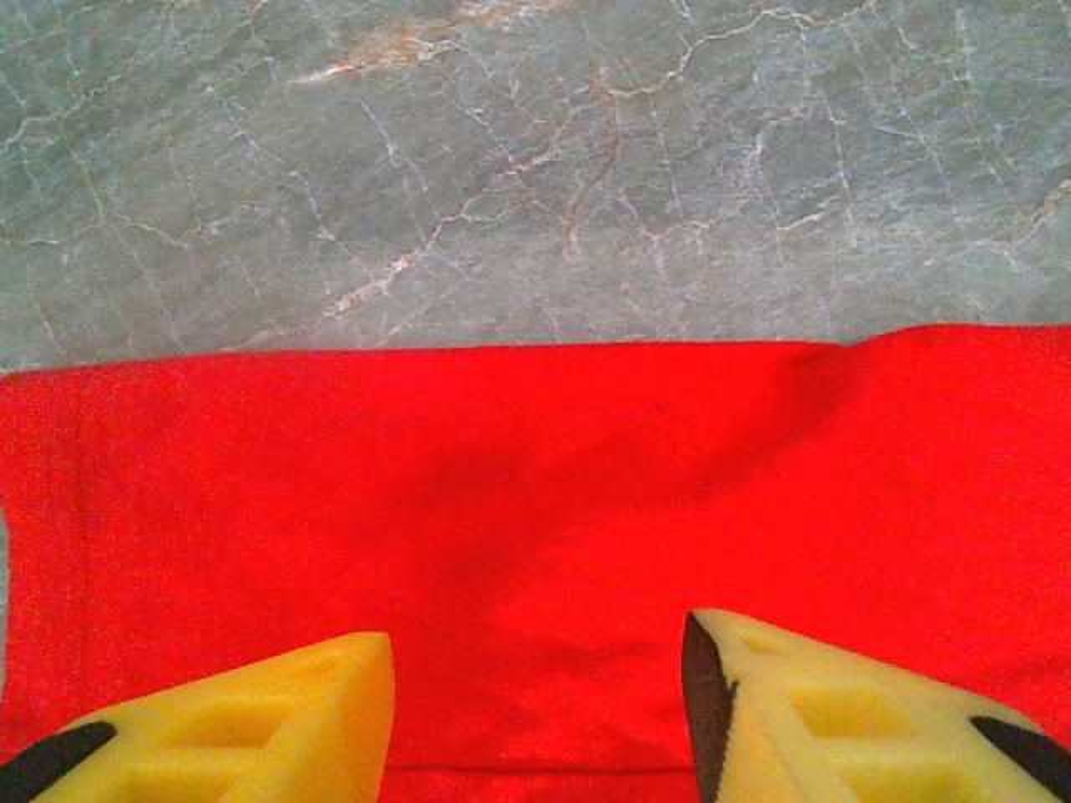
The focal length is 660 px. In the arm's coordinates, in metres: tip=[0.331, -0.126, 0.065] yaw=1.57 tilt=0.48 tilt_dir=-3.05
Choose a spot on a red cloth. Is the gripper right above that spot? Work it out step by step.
Red cloth: pixel (526, 511)
Spot straight below the gripper: (548, 570)
Error right in the picture: about -0.005 m
Error up in the picture: about 0.013 m
Picture right, in the arm's axes = (cos(yaw), sin(yaw)) = (cos(1.57), sin(1.57)) = (0.001, 1.000)
Picture up, in the arm's axes = (-sin(yaw), cos(yaw)) = (-1.000, 0.001)
Move = error right * picture right + error up * picture up = -0.005 * (0.001, 1.000) + 0.013 * (-1.000, 0.001) = (-0.013, -0.005) m
Target = tip + move = (0.331, -0.126) + (-0.013, -0.005) = (0.318, -0.131) m
Distance to move = sqrt((-0.013)^2 + (-0.005)^2) = 0.014 m
Lined up (within 0.02 m)? 0.014 < 0.02, so yes
